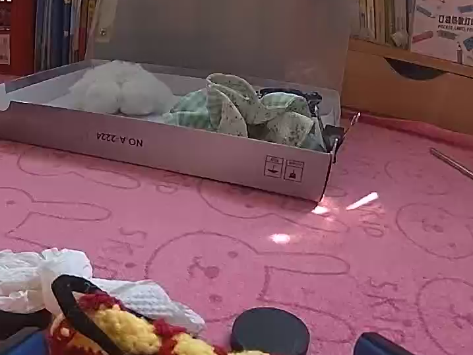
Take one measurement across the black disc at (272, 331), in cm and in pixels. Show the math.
True span ≈ 3.3 cm
Edges: (232, 324), (310, 339)
Apparent span = sqrt((310 - 232)^2 + (339 - 324)^2) = 79 px
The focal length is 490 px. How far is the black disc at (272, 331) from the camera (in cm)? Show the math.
Distance from the camera = focal length * true span / apparent span = 490 * 3.3 / 79 = 20.5 cm
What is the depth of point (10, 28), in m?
0.607
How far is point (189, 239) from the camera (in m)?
0.272
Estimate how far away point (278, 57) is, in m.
0.535
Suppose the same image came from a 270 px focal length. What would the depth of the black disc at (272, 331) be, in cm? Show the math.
Distance from the camera = focal length * true span / apparent span = 270 * 3.3 / 79 = 11.3 cm
